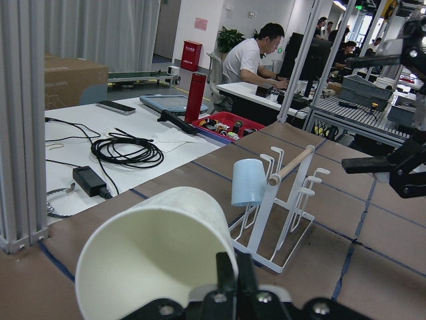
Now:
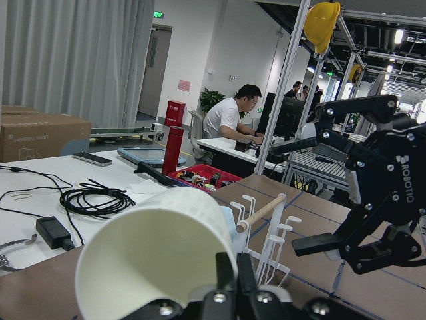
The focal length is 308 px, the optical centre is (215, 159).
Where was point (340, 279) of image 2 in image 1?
[362, 227]
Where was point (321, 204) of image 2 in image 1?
[344, 152]
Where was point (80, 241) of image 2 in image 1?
[115, 190]
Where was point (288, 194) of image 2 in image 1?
[311, 142]
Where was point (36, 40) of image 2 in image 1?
out of view
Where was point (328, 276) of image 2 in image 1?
[351, 223]
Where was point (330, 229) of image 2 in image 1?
[353, 177]
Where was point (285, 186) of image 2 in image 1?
[308, 134]
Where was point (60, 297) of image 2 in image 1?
hidden
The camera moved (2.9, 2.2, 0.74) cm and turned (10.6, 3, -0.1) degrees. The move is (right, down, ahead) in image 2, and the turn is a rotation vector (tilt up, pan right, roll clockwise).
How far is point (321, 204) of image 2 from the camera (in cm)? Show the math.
Match in image 1: (344, 152)
Lens distortion: small
Corrected for the turn = (344, 152) rotated by (-10.6, -3, 0.1) degrees = (327, 209)
Shift in x = 327 - 321 = 6 px, too small to triangulate
Estimated depth: about 125.9 cm
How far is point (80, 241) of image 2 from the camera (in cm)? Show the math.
Match in image 1: (115, 190)
Lens distortion: small
Corrected for the turn = (115, 190) rotated by (-10.6, -3, 0.1) degrees = (93, 250)
Shift in x = 93 - 80 = 13 px
Pixels from centre = 93 - 215 = -122 px
Depth = (focal length * move right - pixels from centre * move ahead) / shift = (308 * 2.9 - (-122) * 0.74) / 13 = (893.2 - (-90.28)) / 13 = 983.48 / 13 = 75.7 cm
